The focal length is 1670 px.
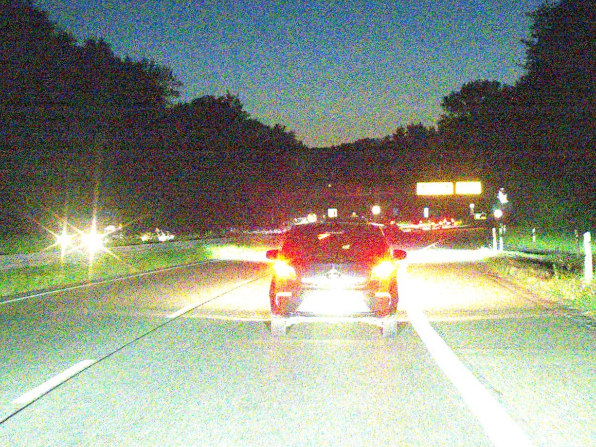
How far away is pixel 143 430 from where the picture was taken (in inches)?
483

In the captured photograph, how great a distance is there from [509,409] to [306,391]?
2.12 m

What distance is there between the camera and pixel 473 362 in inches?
716

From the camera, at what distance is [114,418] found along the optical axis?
1296cm

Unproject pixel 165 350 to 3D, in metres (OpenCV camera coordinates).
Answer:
(-1.55, 1.48, 19.50)

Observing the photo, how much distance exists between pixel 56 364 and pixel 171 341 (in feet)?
11.8

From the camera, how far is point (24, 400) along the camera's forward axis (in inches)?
560

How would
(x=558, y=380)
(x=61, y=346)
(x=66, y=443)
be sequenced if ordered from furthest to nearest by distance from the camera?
1. (x=61, y=346)
2. (x=558, y=380)
3. (x=66, y=443)

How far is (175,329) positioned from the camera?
929 inches

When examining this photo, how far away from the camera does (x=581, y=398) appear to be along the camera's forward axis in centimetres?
1463

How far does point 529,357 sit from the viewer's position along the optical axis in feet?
62.2

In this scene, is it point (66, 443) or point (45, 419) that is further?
point (45, 419)

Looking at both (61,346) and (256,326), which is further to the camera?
(256,326)

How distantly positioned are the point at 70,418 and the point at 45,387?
250cm

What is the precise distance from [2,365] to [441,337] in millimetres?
6745

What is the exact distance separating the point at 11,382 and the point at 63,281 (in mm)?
21825

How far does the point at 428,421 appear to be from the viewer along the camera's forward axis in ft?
42.4

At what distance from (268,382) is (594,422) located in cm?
399

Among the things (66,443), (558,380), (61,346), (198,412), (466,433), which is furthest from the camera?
(61,346)

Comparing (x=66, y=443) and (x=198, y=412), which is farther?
(x=198, y=412)

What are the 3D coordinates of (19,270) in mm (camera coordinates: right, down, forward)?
(-5783, 978, 34677)

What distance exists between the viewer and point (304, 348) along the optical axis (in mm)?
20042

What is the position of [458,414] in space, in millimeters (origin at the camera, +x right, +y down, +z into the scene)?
(1283, 1520, 13306)
